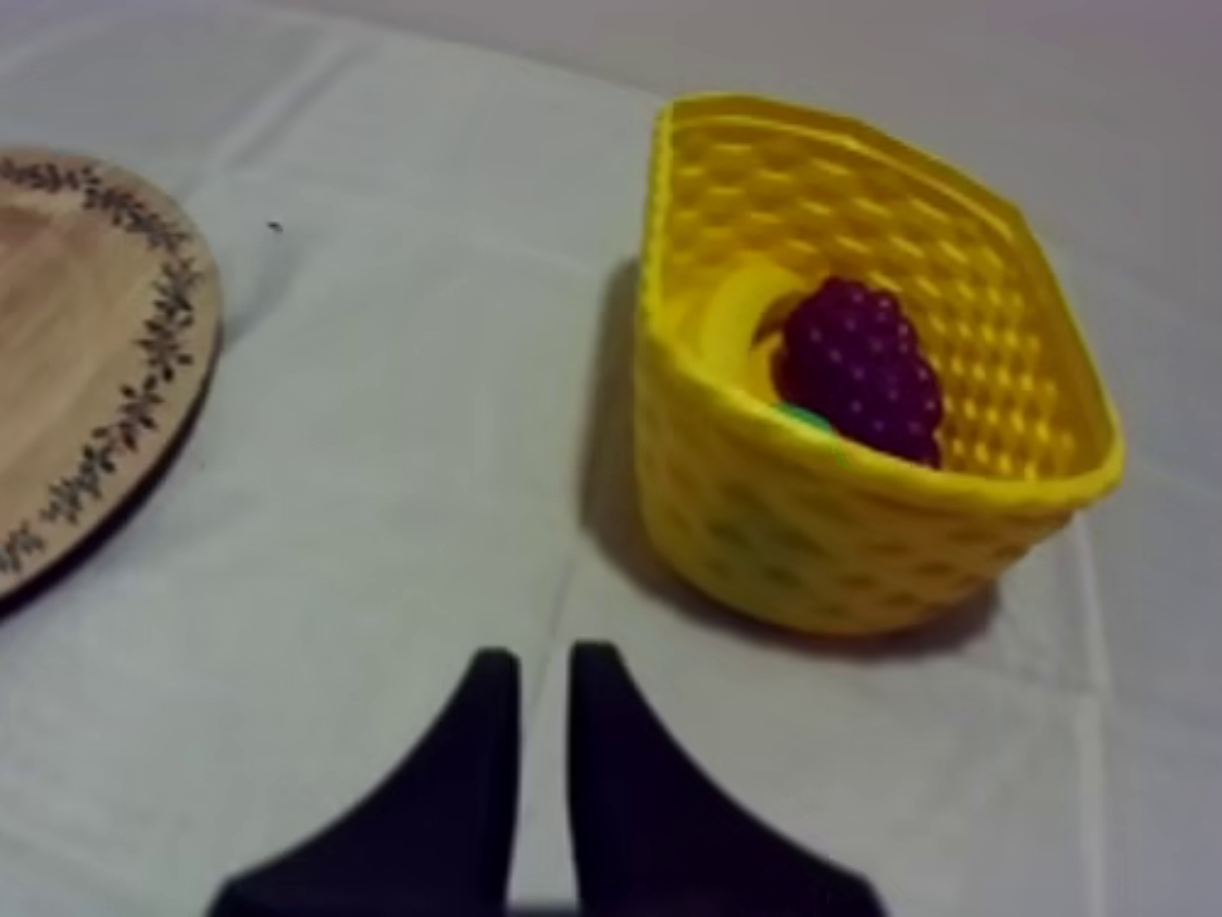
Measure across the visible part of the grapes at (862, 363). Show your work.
Physical size: about 7.2 cm
Edges: (784, 334), (940, 393)
Size in pixels = sqrt((940 - 784)^2 + (393 - 334)^2) = 167 px
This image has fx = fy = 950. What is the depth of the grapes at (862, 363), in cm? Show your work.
Depth = focal length * physical size / size in pixels = 950 * 7.2 / 167 = 41.0 cm
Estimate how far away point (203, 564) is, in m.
0.305
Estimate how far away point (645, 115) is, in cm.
58.0
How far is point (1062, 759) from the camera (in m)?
0.322
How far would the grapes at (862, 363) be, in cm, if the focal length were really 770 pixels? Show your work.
Depth = focal length * physical size / size in pixels = 770 * 7.2 / 167 = 33.2 cm
